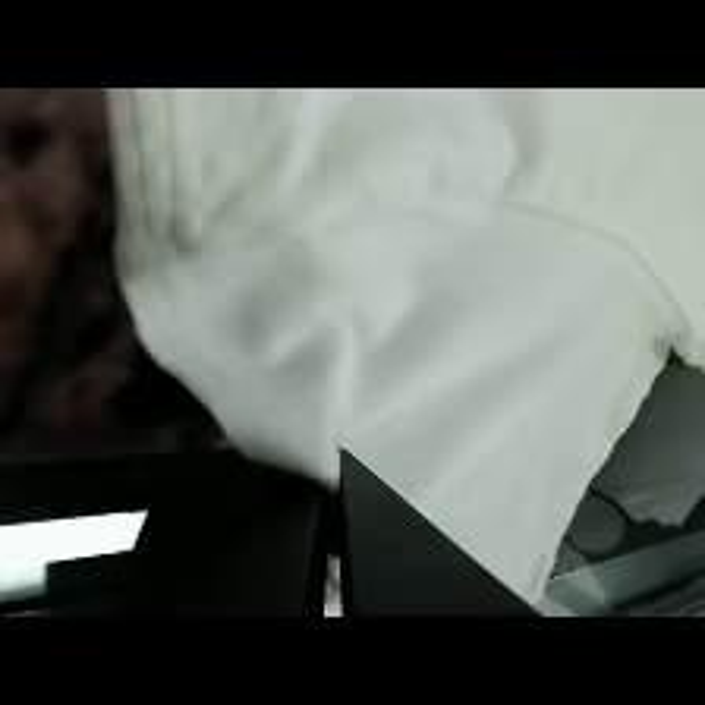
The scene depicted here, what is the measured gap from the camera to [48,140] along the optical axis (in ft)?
0.54

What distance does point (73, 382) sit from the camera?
0.19 m

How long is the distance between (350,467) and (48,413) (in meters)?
0.08

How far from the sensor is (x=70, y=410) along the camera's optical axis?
0.20 meters

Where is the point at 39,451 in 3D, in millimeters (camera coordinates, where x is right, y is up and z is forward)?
(-75, -23, 197)

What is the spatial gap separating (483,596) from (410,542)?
0.02 m

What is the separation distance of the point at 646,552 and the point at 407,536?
38.1 cm

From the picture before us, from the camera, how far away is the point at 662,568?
0.48m

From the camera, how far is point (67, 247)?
0.583 ft

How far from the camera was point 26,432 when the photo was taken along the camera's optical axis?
0.19 m

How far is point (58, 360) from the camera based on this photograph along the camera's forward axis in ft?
0.62

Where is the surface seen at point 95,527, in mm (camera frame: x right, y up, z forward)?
(-66, -46, 214)

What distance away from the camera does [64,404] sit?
0.640ft

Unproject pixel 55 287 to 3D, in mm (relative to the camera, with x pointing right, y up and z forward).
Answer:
(-65, 18, 180)

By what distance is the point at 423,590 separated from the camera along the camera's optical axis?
115 millimetres

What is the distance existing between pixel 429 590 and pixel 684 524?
16.61 inches
